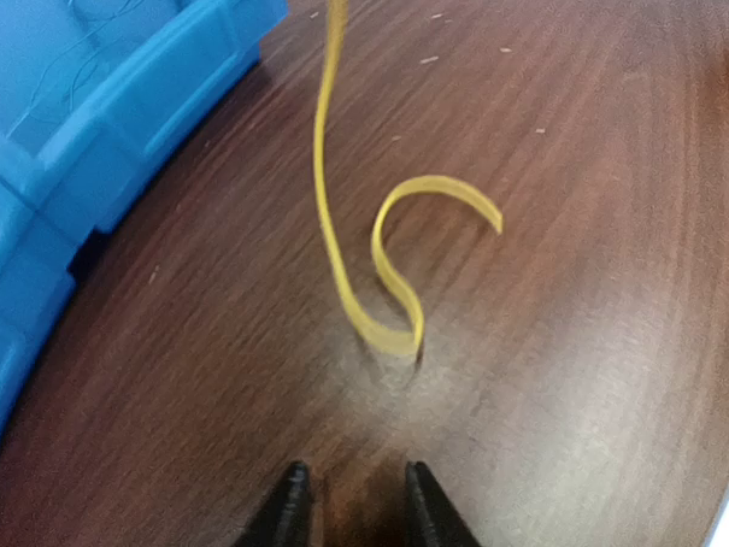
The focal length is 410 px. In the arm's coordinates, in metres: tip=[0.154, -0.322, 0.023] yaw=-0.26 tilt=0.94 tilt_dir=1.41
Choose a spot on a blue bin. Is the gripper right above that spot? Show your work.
Blue bin: at (90, 68)
Where the gripper would land: (363, 480)
Gap right in the image: about -0.210 m
Gap up in the image: about 0.259 m
Image right, in the arm's axes = (cos(yaw), sin(yaw)) = (cos(-0.26), sin(-0.26)) = (0.966, -0.257)
Image up, in the arm's axes = (-sin(yaw), cos(yaw)) = (0.257, 0.966)
Move = gap right * image right + gap up * image up = -0.210 * (0.966, -0.257) + 0.259 * (0.257, 0.966) = (-0.136, 0.304) m
Target = tip + move = (0.154, -0.322) + (-0.136, 0.304) = (0.018, -0.018) m
Distance to move = sqrt((-0.136)^2 + 0.304^2) = 0.333 m
Lined up (within 0.02 m)? 0.333 >= 0.02, so no
